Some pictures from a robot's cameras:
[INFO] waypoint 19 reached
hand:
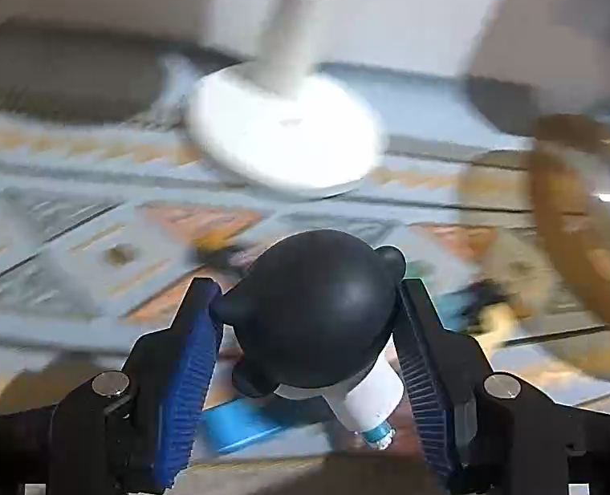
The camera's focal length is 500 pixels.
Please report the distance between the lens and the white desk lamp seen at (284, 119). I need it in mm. The z-distance from the camera to the white desk lamp seen at (284, 119) is 379 mm.
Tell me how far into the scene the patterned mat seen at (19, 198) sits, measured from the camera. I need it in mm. The distance between the lens and the patterned mat seen at (19, 198) is 280 mm.
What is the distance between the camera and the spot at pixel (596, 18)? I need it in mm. The camera depth at the spot at pixel (596, 18) is 443 mm.
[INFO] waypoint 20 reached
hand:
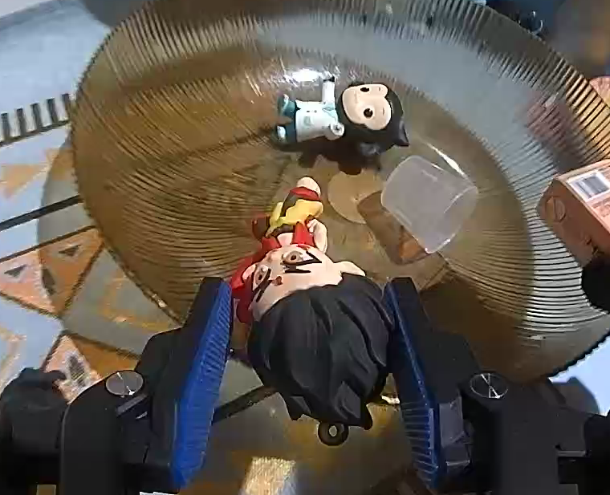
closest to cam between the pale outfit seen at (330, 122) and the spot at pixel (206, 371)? Between the pale outfit seen at (330, 122) and the spot at pixel (206, 371), the one that comes first in depth is the spot at pixel (206, 371).
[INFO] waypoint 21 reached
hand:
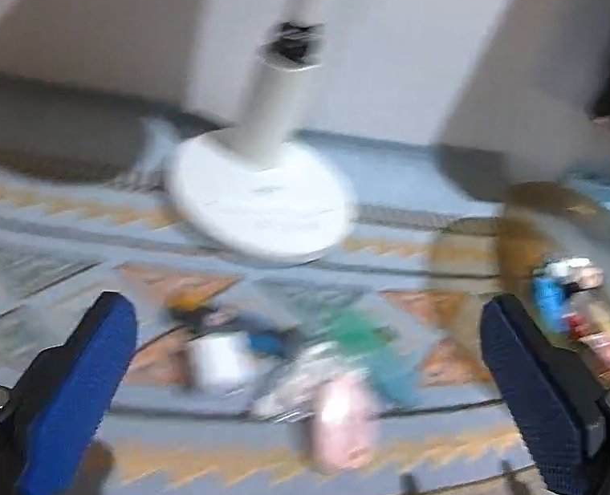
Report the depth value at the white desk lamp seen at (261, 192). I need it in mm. The camera sees the white desk lamp seen at (261, 192) at a depth of 399 mm.
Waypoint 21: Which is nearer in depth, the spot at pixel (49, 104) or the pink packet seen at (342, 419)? Between the spot at pixel (49, 104) and the pink packet seen at (342, 419), the one that comes first in depth is the pink packet seen at (342, 419).
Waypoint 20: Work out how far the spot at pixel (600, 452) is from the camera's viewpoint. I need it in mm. The camera is separated from the spot at pixel (600, 452) by 68 mm.
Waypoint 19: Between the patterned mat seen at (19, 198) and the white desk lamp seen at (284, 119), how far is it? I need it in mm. Measured point to point, the white desk lamp seen at (284, 119) and the patterned mat seen at (19, 198) are 208 mm apart.
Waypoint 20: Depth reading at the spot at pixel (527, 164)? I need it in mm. In camera coordinates, the spot at pixel (527, 164) has a depth of 267 mm.
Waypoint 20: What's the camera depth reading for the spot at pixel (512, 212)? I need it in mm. From the lens, the spot at pixel (512, 212) is about 255 mm away.
